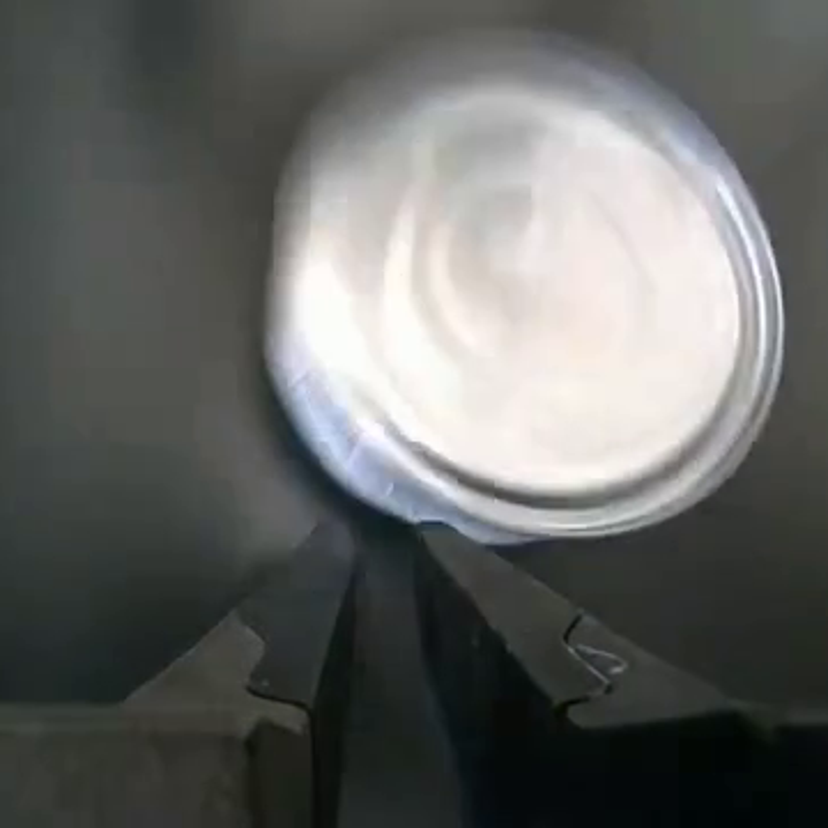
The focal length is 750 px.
The arm brings its fingertips to the silver lid at (527,290) by translating the gripper 2.3 centimeters right, 3.5 centimeters up and 2.0 centimeters forward.
